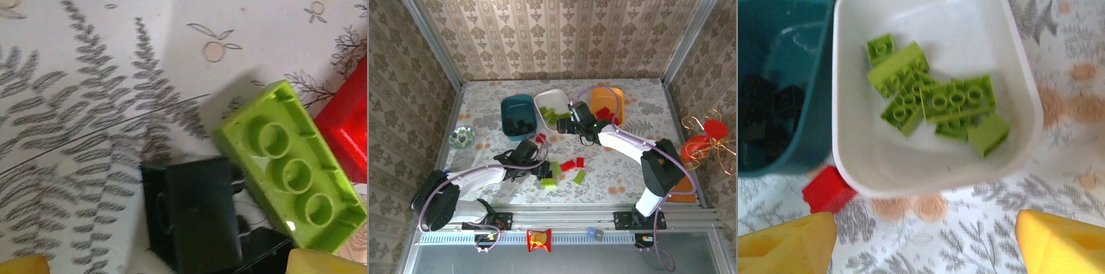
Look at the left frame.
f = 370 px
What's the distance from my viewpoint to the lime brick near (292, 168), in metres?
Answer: I'd estimate 0.138 m.
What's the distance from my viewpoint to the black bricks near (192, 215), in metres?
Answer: I'd estimate 0.102 m.
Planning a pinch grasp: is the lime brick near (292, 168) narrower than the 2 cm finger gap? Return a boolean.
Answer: false
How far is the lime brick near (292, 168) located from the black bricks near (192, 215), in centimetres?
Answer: Best guess: 5.5 cm.
